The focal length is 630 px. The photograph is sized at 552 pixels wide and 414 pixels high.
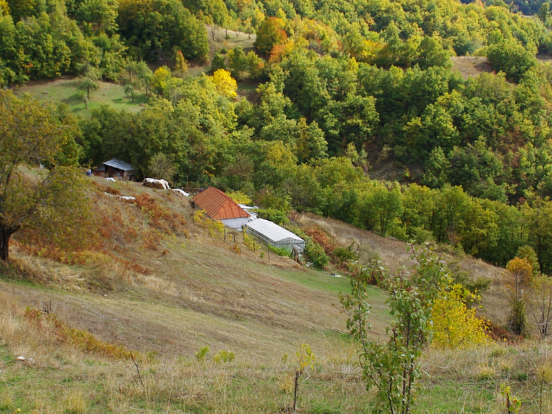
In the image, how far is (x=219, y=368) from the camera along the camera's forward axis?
1133 centimetres

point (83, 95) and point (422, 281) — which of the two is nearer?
point (422, 281)

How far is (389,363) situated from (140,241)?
2073cm

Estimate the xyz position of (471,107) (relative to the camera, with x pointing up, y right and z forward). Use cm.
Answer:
(1254, 2438, 8084)

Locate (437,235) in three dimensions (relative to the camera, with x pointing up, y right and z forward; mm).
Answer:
(-2267, 12813, 51473)

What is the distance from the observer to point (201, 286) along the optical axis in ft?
76.0

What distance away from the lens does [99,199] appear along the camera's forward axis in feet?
98.2

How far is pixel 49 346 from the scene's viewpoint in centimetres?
1191

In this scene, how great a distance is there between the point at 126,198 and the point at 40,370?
23.6 meters

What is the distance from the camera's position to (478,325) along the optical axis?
24612mm

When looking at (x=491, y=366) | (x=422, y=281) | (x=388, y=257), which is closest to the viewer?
(x=422, y=281)

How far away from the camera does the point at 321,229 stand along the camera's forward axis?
43534mm

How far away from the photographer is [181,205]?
37.1 m

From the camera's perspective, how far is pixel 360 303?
7.02m

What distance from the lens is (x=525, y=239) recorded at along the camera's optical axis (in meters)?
49.3

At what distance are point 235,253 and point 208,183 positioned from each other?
83.0 feet

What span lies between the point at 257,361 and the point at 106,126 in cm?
4735

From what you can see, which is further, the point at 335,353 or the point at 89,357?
the point at 335,353

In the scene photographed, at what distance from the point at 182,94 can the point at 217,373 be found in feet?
210

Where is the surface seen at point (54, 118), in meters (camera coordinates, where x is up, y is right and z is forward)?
(2.93, -7.39, 20.43)

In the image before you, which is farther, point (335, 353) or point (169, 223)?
point (169, 223)

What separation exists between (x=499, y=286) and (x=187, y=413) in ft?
103

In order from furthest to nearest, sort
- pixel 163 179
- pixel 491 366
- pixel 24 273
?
pixel 163 179, pixel 24 273, pixel 491 366
